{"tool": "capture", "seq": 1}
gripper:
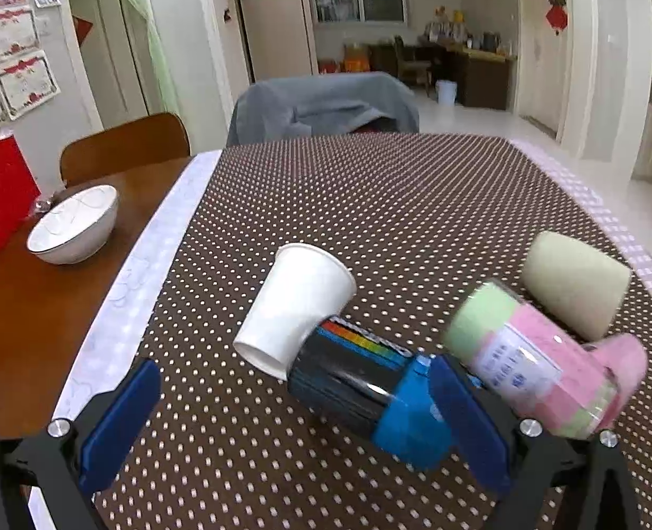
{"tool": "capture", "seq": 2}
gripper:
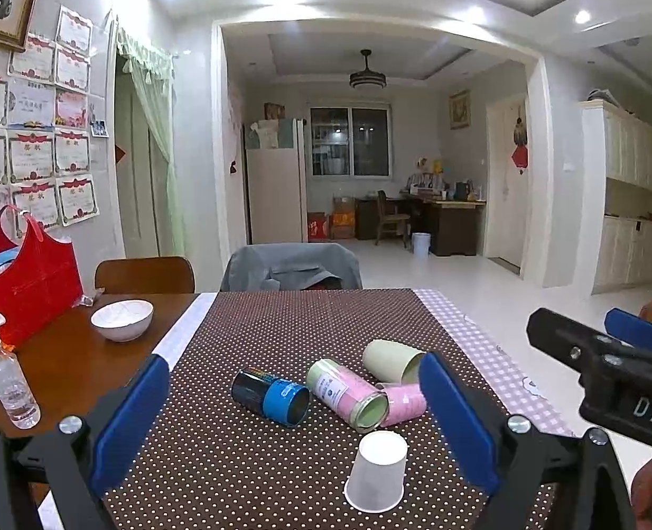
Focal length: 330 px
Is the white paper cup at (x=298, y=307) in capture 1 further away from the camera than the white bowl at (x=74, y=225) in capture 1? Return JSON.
{"answer": false}

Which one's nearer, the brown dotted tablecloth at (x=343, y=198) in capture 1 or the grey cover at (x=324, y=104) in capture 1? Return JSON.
{"answer": "brown dotted tablecloth"}

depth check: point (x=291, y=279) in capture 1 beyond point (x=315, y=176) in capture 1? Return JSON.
{"answer": false}

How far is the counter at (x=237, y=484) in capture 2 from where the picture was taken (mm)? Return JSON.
{"answer_mm": 328}

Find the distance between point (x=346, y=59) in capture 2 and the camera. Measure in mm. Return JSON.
{"answer_mm": 3751}

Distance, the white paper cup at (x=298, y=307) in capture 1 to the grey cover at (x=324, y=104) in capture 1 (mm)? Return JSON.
{"answer_mm": 720}

